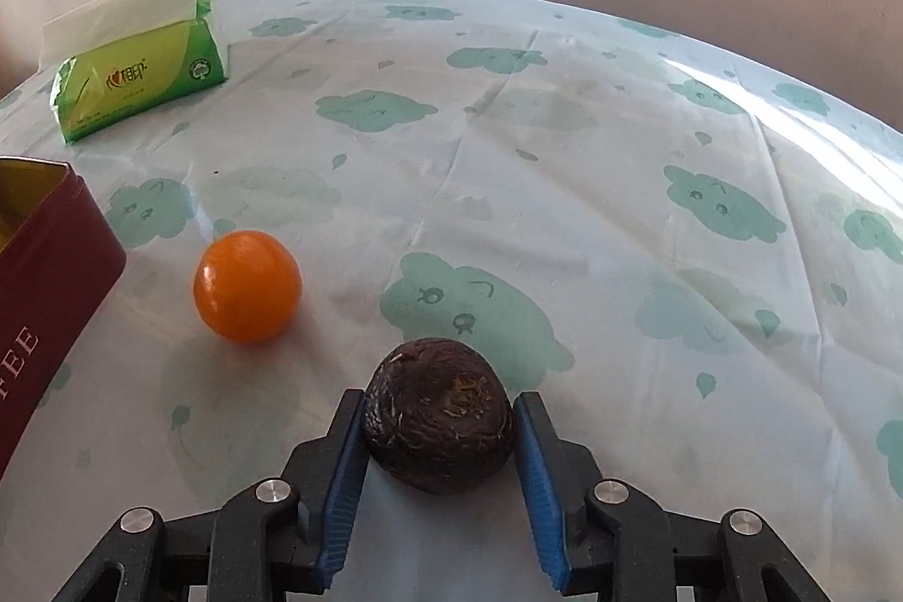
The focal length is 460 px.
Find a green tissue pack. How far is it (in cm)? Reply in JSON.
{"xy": [126, 76], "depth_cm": 23.4}
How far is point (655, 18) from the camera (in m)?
0.51
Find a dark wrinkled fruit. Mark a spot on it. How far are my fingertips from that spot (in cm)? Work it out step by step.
Where the fingertips would meet: pixel (442, 410), depth ≈ 12.9 cm
Dark wrinkled fruit: pixel (435, 420), depth ≈ 10.2 cm
Forward = object depth − fingertip depth = 10.2 − 12.9 = -2.7 cm
Right of the fingertips ≈ -0.2 cm
Down from the fingertips ≈ -0.5 cm
Distance = √(forward² + right² + down²) = √((-2.7)² + (-0.2)² + (-0.5)²) = 2.8 cm
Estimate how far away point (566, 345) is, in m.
0.14
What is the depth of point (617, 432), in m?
0.12
